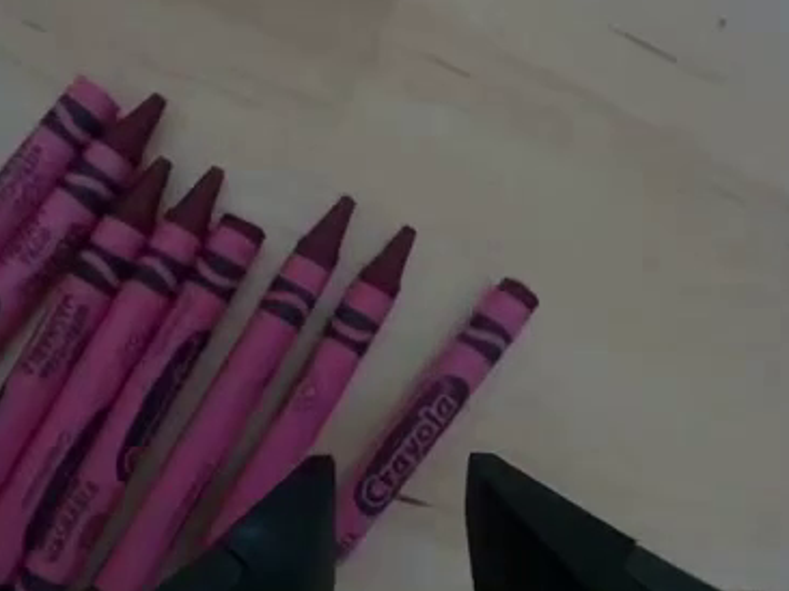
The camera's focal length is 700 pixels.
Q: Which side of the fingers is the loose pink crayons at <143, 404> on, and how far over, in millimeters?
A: 43 mm to the left.
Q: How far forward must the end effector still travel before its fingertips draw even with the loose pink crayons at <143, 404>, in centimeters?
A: 1.1 cm.
